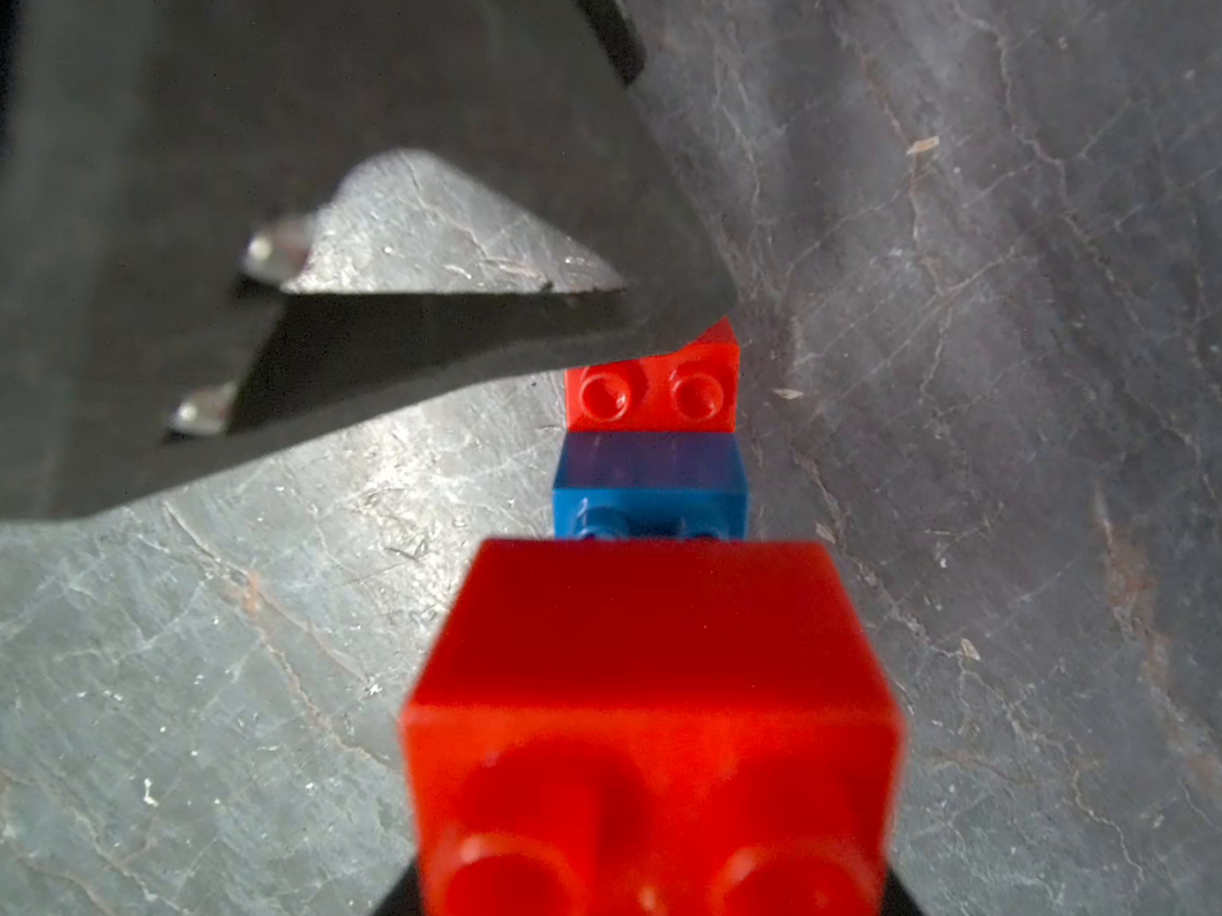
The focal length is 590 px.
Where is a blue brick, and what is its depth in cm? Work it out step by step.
Position in the image: (633, 483)
Edge pixels: (554, 485), (746, 486)
Size in pixels = sqrt((746 - 554)^2 + (486 - 485)^2) = 192 px
Physical size ≈ 3.2 cm
Depth = focal length * physical size / size in pixels = 590 * 3.2 / 192 = 9.8 cm
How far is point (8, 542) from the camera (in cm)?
14.1
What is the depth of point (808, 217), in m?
0.124
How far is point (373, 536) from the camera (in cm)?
14.1
